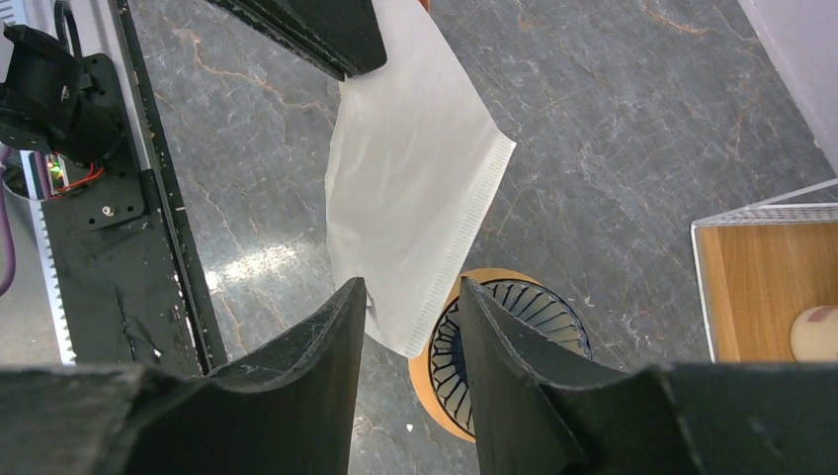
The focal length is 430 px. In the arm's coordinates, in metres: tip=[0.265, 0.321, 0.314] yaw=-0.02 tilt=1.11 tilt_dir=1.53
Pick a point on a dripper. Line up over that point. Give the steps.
Dripper: pixel (537, 308)
Spot straight below the gripper: (409, 293)
Gap right in the picture ≈ 0.083 m
Gap up in the picture ≈ 0.000 m
Picture right, in the arm's axes = (cos(yaw), sin(yaw)) = (cos(-0.02), sin(-0.02)) = (1.000, -0.020)
Picture up, in the arm's axes = (-sin(yaw), cos(yaw)) = (0.020, 1.000)
Move = gap right × picture right + gap up × picture up = 0.083 × (1.000, -0.020) + 0.000 × (0.020, 1.000) = (0.083, -0.002) m
New position = tip + move = (0.265, 0.321) + (0.083, -0.002) = (0.348, 0.319) m
Length of the move = √(0.083² + (-0.002)²) = 0.083 m
Lined up to begin with (within 0.02 m)? 0.083 ≥ 0.02, so no
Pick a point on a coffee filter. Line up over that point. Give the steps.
Coffee filter: pixel (415, 188)
Spot straight below the gripper: (409, 293)
Gap right in the picture ≈ 0.001 m
Gap up in the picture ≈ 0.035 m
Picture right, in the arm's axes = (cos(yaw), sin(yaw)) = (cos(-0.02), sin(-0.02)) = (1.000, -0.020)
Picture up, in the arm's axes = (-sin(yaw), cos(yaw)) = (0.020, 1.000)
Move = gap right × picture right + gap up × picture up = 0.001 × (1.000, -0.020) + 0.035 × (0.020, 1.000) = (0.002, 0.035) m
New position = tip + move = (0.265, 0.321) + (0.002, 0.035) = (0.267, 0.356) m
Length of the move = √(0.002² + 0.035²) = 0.035 m
Lined up to begin with (within 0.02 m)? 0.035 ≥ 0.02, so no
